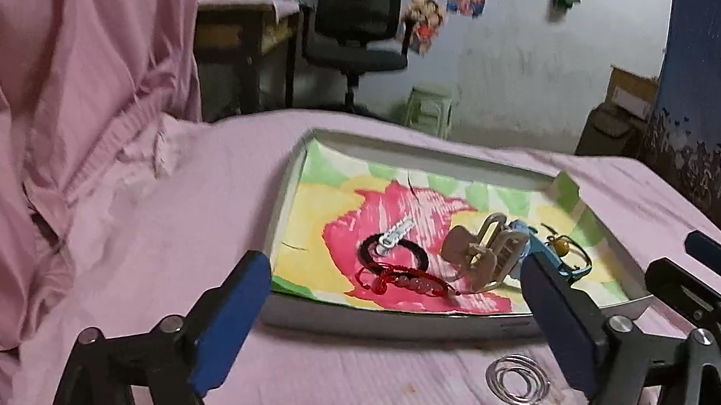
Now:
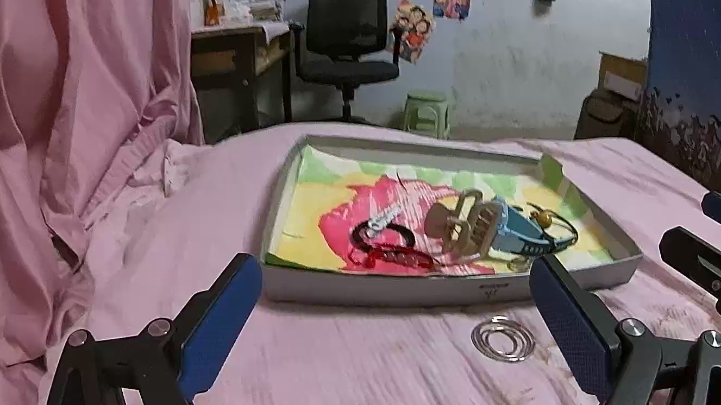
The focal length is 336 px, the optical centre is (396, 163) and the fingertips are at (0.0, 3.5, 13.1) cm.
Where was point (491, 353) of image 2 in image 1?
[505, 396]
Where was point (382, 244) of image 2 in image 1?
[394, 266]
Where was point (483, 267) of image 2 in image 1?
[498, 296]
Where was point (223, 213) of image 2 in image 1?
[216, 209]
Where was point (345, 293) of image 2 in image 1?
[352, 324]
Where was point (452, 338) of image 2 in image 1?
[467, 379]
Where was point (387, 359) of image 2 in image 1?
[398, 404]
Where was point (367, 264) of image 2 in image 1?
[377, 288]
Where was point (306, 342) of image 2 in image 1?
[308, 382]
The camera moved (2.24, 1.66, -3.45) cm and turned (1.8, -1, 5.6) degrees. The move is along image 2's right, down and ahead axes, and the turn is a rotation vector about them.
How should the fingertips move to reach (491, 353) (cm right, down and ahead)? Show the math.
Same point in image 1: (505, 396)
Lens distortion: too large to triangulate
Estimated depth ≈ 19.3 cm
Right of the camera ≈ 6.4 cm
Down from the camera ≈ 12.8 cm
From the fingertips = (right, down, depth) - fingertips = (6.4, 12.8, 19.3) - (0.0, 3.5, 13.1) = (6.4, 9.3, 6.2) cm
Between the fingers? no
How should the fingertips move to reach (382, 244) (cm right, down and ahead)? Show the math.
Same point in image 1: (394, 266)
Lens distortion: small
With the camera's turn undone = (394, 266) rotated by (-1.8, 1, -5.6) degrees = (411, 277)
Disparity in y = 277 - 244 = 33 px
Pixels from centre = 277 - 163 = 114 px
Depth = (focal length × move down - pixels from centre × move ahead) / disparity = (336 × 1.66 - 114 × (-3.45)) / 33 = (557.76 - (-393.3)) / 33 = 951.06 / 33 = 28.8 cm
Right of the camera ≈ -1.2 cm
Down from the camera ≈ 7.1 cm
From the fingertips = (right, down, depth) - fingertips = (-1.2, 7.1, 28.8) - (0.0, 3.5, 13.1) = (-1.2, 3.6, 15.7) cm
Between the fingers? no
